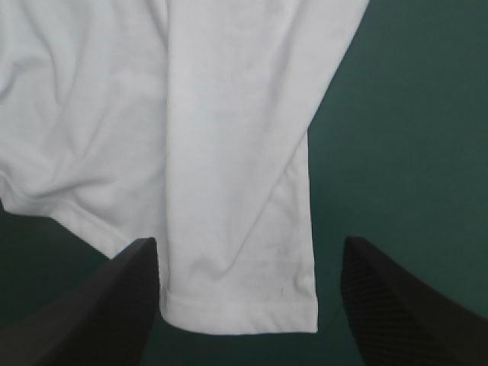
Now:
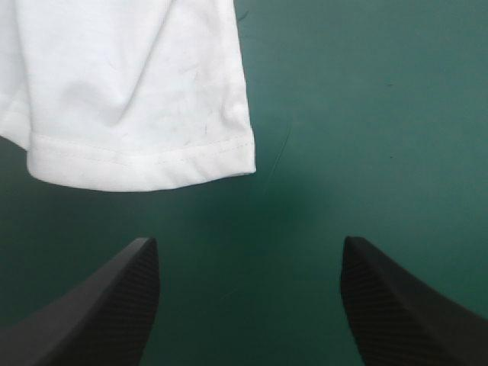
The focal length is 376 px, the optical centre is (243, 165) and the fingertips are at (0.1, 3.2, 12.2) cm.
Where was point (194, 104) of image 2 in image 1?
[275, 271]
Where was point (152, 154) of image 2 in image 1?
[241, 304]
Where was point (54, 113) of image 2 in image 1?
[184, 280]
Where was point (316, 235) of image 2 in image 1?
out of view
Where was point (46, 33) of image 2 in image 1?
[184, 224]
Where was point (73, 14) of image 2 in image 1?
[201, 210]
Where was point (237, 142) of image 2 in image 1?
[305, 305]
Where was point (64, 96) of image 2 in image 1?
[191, 268]
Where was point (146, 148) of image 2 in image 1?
[238, 299]
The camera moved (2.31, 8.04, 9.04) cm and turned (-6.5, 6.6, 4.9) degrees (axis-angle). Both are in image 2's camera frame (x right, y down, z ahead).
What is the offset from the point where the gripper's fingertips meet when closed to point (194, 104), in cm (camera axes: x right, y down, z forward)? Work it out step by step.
Match in image 1: (275, 271)
Lens distortion: small
With the camera's turn undone = (275, 271) rotated by (6.5, -6.6, -4.9) degrees = (238, 225)
Disparity in y = 225 - 104 = 121 px
Pixels from centre = 225 - 165 = 60 px
Depth = (focal length · move down - pixels from centre · move ahead) / disparity = (376 · 8.04 - 60 · 9.04) / 121 = (3023.04 - 542.4) / 121 = 2480.64 / 121 = 20.5 cm
Right of the camera = (x - centre x) · depth / focal length = (194 - 243) · 20.5 / 376 = -2.7 cm
Down from the camera = (y - centre y) · depth / focal length = (104 - 165) · 20.5 / 376 = -3.3 cm
From the fingertips = (right, down, depth) - fingertips = (-2.7, -3.3, 20.5) - (0.1, 3.2, 12.2) = (-2.8, -6.5, 8.3) cm
Between the fingers? no
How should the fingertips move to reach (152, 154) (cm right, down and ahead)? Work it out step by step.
Match in image 1: (241, 304)
Lens distortion: small
With the camera's turn undone = (241, 304) rotated by (6.5, -6.6, -4.9) degrees = (208, 259)
Disparity in y = 259 - 154 = 105 px
Pixels from centre = 259 - 165 = 94 px
Depth = (focal length · move down - pixels from centre · move ahead) / disparity = (376 · 8.04 - 94 · 9.04) / 105 = (3023.04 - 849.76) / 105 = 2173.28 / 105 = 20.7 cm
Right of the camera = (x - centre x) · depth / focal length = (152 - 243) · 20.7 / 376 = -5.0 cm
Down from the camera = (y - centre y) · depth / focal length = (154 - 165) · 20.7 / 376 = -0.6 cm
From the fingertips = (right, down, depth) - fingertips = (-5.0, -0.6, 20.7) - (0.1, 3.2, 12.2) = (-5.1, -3.8, 8.5) cm
Between the fingers? no
